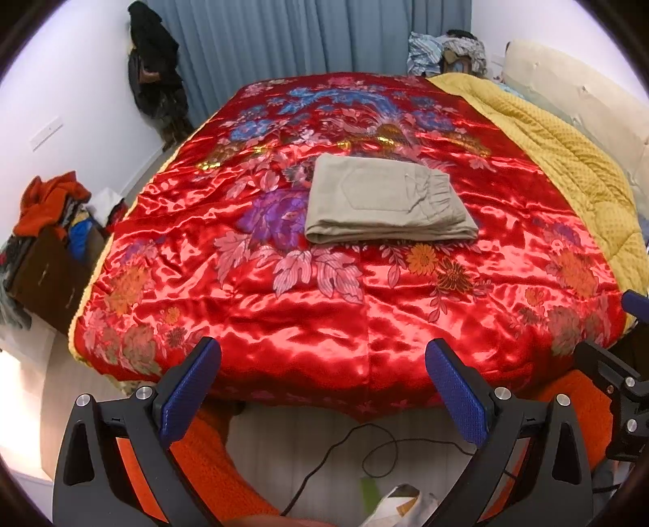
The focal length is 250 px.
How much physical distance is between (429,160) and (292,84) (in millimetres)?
1075

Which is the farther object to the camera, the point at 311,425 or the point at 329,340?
the point at 311,425

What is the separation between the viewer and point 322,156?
49.0 centimetres

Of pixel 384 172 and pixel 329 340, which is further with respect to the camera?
pixel 384 172

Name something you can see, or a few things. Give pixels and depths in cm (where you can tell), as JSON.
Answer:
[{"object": "dark cabinet", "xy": [53, 276]}, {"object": "beige pants", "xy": [385, 202], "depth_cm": 40.4}]

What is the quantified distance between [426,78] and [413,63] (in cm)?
55.8

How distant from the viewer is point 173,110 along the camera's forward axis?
5.373 ft

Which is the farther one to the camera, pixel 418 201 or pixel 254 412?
pixel 254 412

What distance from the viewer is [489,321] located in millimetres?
288

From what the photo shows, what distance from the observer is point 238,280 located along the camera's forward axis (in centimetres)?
36.9

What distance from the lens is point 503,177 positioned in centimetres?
48.8

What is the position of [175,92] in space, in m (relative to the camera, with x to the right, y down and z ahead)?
(-1.315, -1.572, 1.549)

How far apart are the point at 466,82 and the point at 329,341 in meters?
1.540

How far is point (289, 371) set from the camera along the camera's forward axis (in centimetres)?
28.3

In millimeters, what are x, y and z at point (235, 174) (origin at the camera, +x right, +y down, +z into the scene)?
(-209, -225, 550)

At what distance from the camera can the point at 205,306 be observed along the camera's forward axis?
1.120 ft

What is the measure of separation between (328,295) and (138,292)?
0.352 m

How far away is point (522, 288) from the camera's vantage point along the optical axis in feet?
1.001
